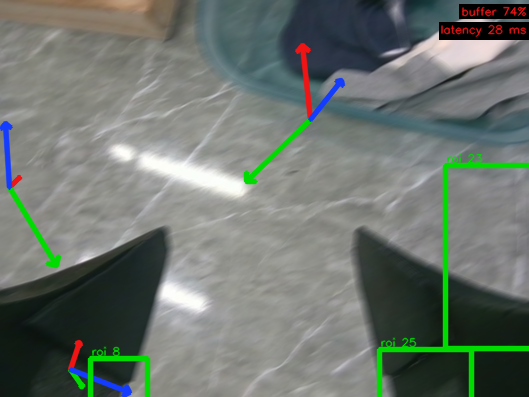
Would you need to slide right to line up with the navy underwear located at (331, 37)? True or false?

True.

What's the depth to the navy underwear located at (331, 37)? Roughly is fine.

36cm.

